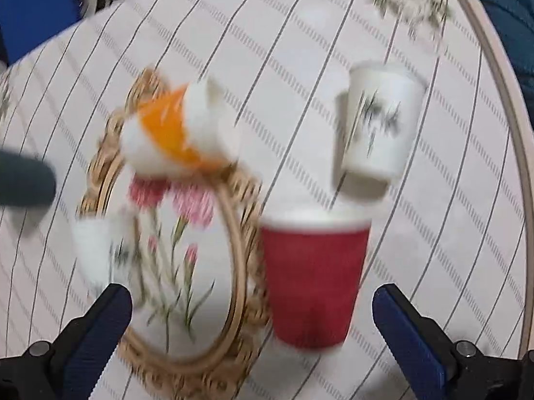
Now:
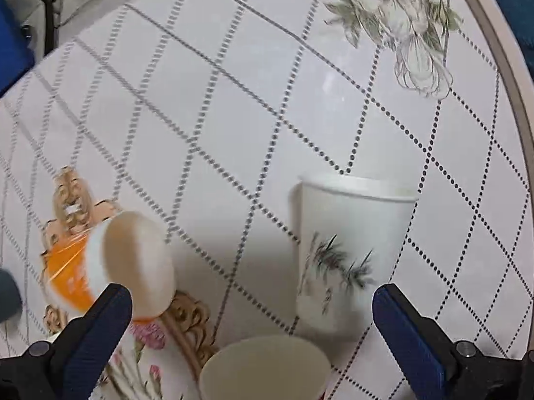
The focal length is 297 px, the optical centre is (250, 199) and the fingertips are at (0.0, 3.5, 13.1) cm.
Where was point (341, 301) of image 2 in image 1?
[381, 143]
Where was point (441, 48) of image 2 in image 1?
[440, 27]
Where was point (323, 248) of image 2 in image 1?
[368, 102]
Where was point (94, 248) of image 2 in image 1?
[195, 90]
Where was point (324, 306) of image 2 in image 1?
[368, 148]
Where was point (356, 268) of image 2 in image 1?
[391, 113]
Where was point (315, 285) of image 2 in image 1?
[361, 132]
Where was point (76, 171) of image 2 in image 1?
[157, 71]
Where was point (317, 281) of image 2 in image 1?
[363, 129]
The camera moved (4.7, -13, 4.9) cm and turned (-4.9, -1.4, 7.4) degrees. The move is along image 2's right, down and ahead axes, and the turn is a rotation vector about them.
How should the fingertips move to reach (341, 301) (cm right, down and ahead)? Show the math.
Same point in image 1: (381, 143)
Lens distortion: too large to triangulate
Estimated depth: about 15.2 cm
Right of the camera: about 5.0 cm
Down from the camera: about 5.6 cm
From the fingertips = (right, down, depth) - fingertips = (5.0, 5.6, 15.2) - (0.0, 3.5, 13.1) = (5.0, 2.1, 2.1) cm
If I closed now, would that point be between the fingertips? no
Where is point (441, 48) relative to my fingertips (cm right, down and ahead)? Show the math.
Same point in image 1: (440, 27)
Lens distortion: too large to triangulate
Estimated depth: about 18.4 cm
Right of the camera: about 15.8 cm
Down from the camera: about -12.5 cm
From the fingertips = (right, down, depth) - fingertips = (15.8, -12.5, 18.4) - (0.0, 3.5, 13.1) = (15.8, -16.0, 5.3) cm
If I closed now, would that point be between the fingertips? no
